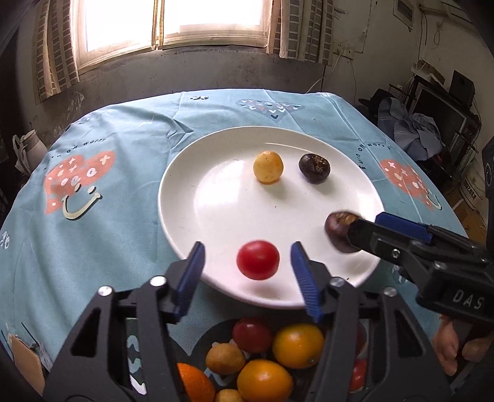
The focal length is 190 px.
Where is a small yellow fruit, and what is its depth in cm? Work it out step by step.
Position in the image: (267, 167)
Opposite edges: (268, 150), (268, 184)
Size in the image = 184 - 150 = 34 px
Physical size ≈ 4.1 cm
Depth = focal length · physical size / size in the image = 190 · 4.1 / 34 = 22.9 cm
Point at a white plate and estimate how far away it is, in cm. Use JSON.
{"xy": [216, 173], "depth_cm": 23.6}
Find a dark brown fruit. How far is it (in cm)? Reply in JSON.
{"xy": [314, 168], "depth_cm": 23.0}
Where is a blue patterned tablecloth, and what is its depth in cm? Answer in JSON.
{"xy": [92, 191], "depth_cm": 19.1}
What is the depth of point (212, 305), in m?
0.14
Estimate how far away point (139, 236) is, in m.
0.17
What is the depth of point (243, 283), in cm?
13.9
